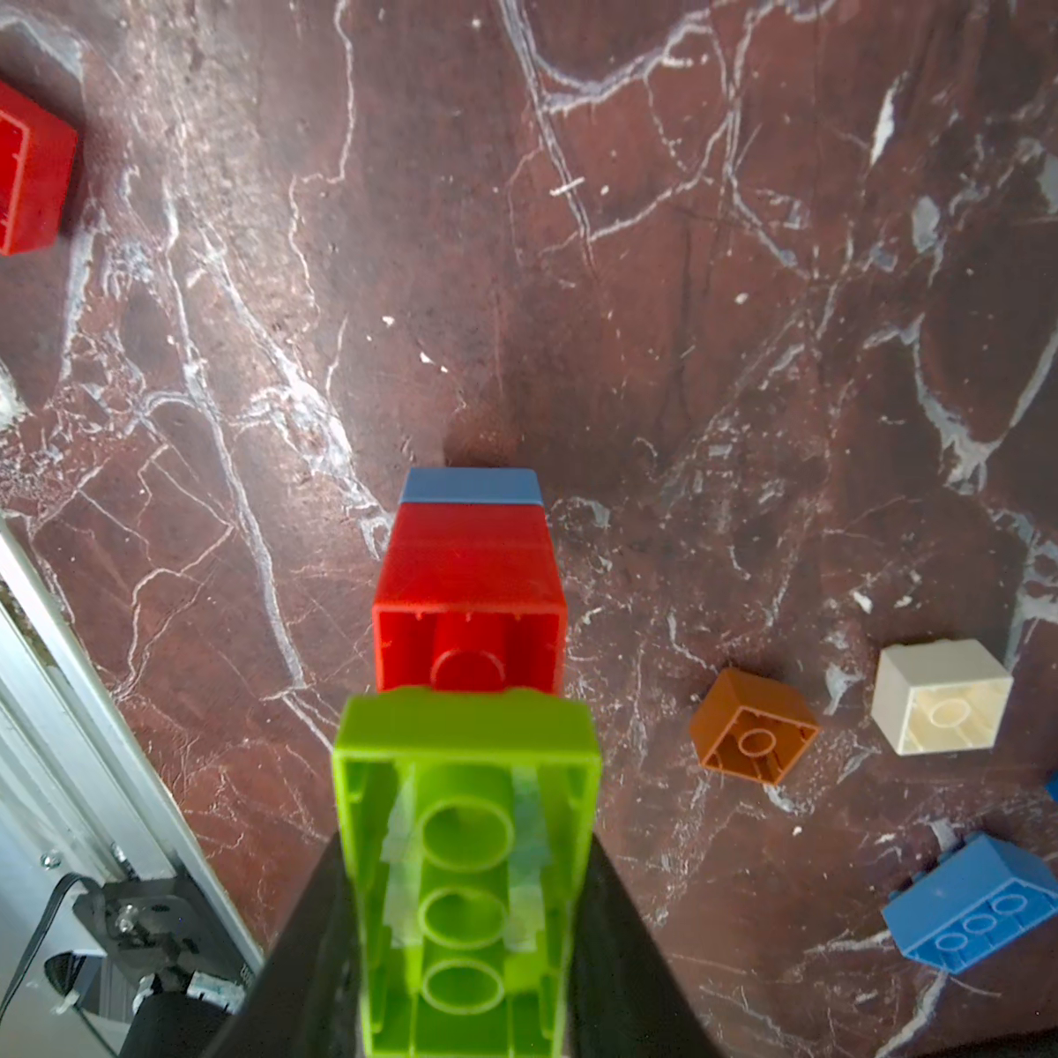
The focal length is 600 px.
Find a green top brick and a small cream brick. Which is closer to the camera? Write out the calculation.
Green top brick: pixel (465, 777), depth ≈ 7.5 cm
Small cream brick: pixel (942, 685), depth ≈ 20.3 cm
Depths: 7.5 < 20.3
Answer: green top brick
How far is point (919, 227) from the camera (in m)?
0.161
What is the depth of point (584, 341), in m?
0.180
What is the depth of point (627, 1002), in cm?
6.3
